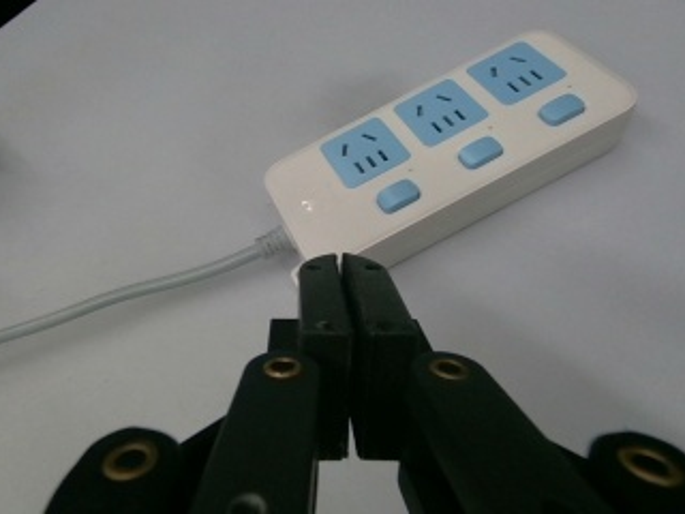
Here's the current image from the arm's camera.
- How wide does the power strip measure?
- 71 mm
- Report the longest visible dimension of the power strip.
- 162 mm
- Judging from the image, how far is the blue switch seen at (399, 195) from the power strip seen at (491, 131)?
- 53 mm
